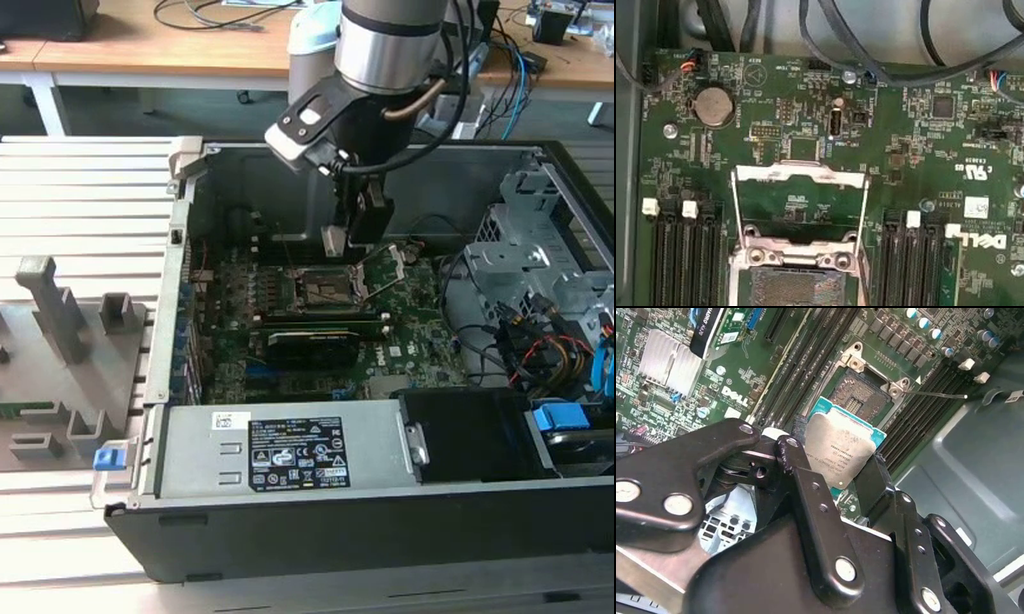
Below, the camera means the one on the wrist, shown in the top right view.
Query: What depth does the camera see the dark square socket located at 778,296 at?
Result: 25.1 centimetres
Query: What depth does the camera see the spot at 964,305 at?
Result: 25.4 centimetres
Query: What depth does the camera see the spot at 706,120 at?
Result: 25.4 centimetres
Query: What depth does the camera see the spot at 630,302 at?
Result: 25.5 centimetres
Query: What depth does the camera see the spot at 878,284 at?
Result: 25.2 centimetres
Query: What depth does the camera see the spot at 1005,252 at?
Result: 25.5 centimetres
